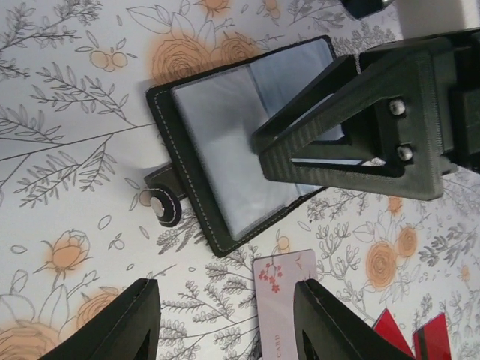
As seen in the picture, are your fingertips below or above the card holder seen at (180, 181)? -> below
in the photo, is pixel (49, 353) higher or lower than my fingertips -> lower
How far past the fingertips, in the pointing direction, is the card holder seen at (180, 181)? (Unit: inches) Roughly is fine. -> 4
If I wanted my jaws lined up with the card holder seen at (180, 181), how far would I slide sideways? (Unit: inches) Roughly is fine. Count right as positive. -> -1
